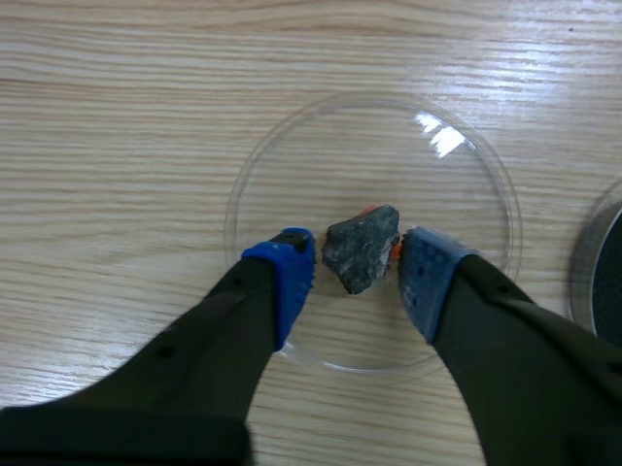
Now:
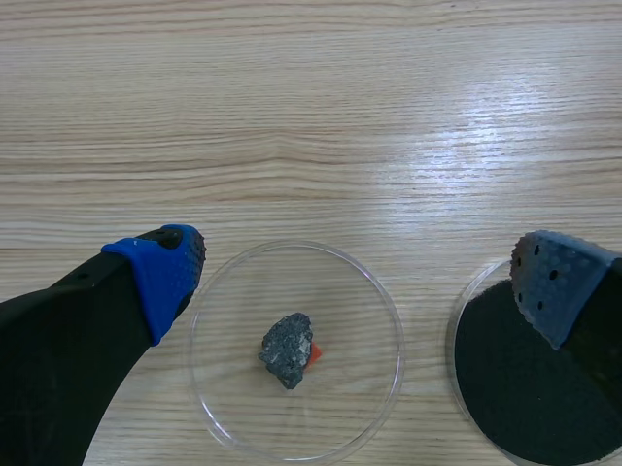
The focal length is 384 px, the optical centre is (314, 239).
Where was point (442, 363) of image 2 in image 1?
[564, 279]
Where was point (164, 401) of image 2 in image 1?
[201, 286]
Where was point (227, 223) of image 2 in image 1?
[292, 63]
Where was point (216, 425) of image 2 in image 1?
hidden
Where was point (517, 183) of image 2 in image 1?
out of view
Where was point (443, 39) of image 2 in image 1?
out of view
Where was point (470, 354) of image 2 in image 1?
[608, 273]
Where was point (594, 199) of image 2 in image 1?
out of view
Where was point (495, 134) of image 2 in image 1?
out of view
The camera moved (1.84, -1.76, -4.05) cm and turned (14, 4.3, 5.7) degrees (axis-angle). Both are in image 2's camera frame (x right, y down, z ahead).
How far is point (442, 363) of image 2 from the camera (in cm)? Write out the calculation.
In image 1: (564, 279)
Lens distortion: small
Corrected for the turn = (564, 279) rotated by (-14, -4.3, -5.7) degrees = (543, 350)
Parallax in x = 543 - 442 = 101 px
Pixels from centre = 543 - 314 = 229 px
Depth = (focal length * move right - pixels from centre * move ahead) / parallax = (384 * 1.84 - 229 * (-4.05)) / 101 = (706.56 - (-927.45)) / 101 = 1634.01 / 101 = 16.2 cm
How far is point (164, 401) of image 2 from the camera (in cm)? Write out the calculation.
In image 1: (201, 286)
Lens distortion: small
Corrected for the turn = (201, 286) rotated by (-14, -4.3, -5.7) degrees = (171, 403)
Parallax in x = 171 - 164 = 7 px, too small to triangulate
Depth: about 16.4 cm
